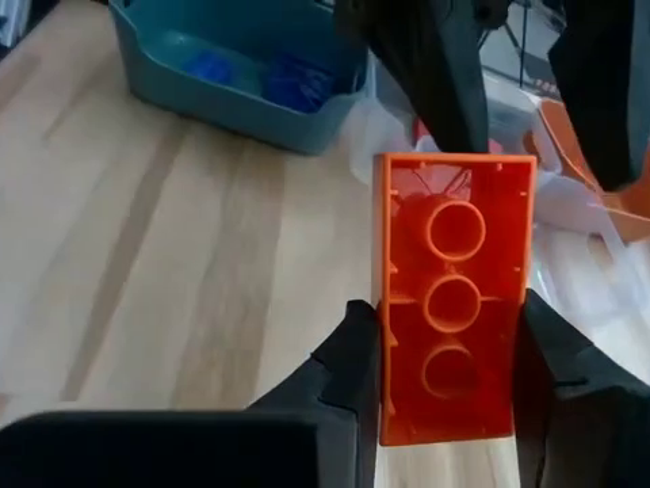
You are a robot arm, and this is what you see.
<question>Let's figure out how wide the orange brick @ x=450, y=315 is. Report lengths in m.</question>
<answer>Best guess: 0.030m.</answer>
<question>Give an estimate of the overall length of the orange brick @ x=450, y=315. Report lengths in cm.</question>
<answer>I'd say 6.0cm.</answer>
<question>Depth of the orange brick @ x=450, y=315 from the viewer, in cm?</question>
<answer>9.0cm, roughly.</answer>
